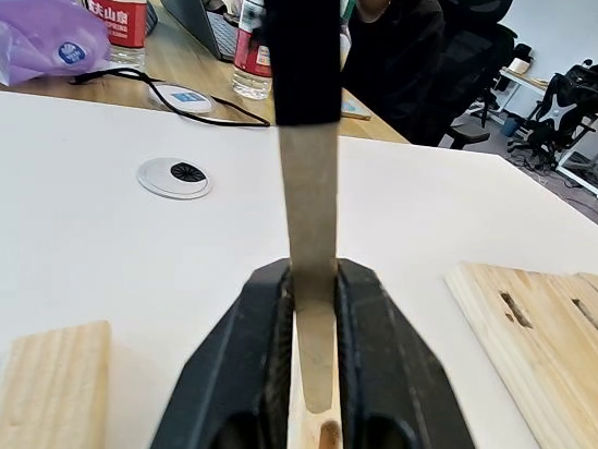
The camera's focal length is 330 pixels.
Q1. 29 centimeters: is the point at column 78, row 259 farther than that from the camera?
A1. No.

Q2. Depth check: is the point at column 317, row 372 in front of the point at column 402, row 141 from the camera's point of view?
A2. Yes.

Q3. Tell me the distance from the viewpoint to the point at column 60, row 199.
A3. 24.2 centimeters.

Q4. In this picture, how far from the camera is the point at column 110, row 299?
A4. 19.5 centimeters.

